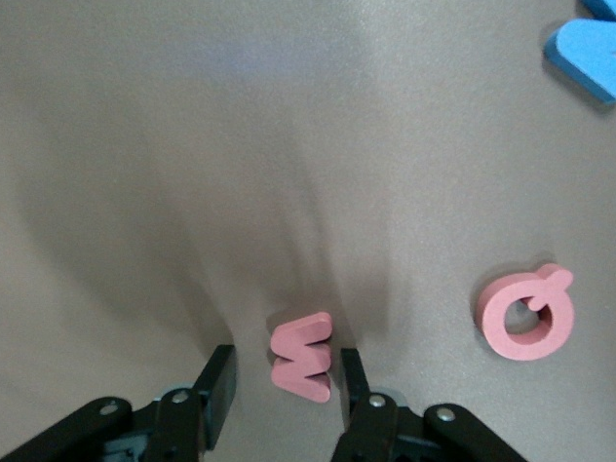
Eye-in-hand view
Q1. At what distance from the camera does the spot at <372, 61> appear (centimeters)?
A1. The spot at <372, 61> sits about 13.0 centimeters away.

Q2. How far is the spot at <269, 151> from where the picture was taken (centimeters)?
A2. Maybe 13.8 centimeters.

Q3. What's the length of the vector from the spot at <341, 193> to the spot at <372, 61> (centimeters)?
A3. Just about 4.6 centimeters.

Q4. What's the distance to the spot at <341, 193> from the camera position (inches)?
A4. Estimated at 5.5 inches.

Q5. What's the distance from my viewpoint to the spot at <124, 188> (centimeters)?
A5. The depth is 14.4 centimeters.

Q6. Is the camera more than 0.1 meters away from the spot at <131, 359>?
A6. Yes

